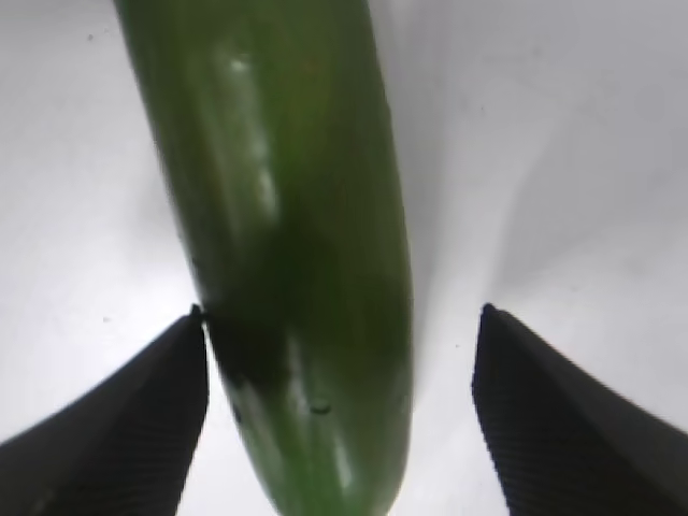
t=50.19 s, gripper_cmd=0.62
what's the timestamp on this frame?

50.19 s

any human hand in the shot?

No, none visible

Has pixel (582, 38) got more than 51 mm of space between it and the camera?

yes

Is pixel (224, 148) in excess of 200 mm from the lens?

no

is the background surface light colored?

Yes, whitish grey

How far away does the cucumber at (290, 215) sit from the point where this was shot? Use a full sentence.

Looking through the camera, the cucumber at (290, 215) is about 94 mm away.

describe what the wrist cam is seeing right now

A long, glossy dark green object that looks like a cucumber runs from the top of the frame down to the bottom, over a pale white-grey surface. Two dark gripper fingers come in from the lower left and lower right, on either side of it. The image is fairly soft, with faint shadows on the surface.

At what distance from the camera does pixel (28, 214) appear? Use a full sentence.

Looking through the camera, pixel (28, 214) is about 139 mm away.

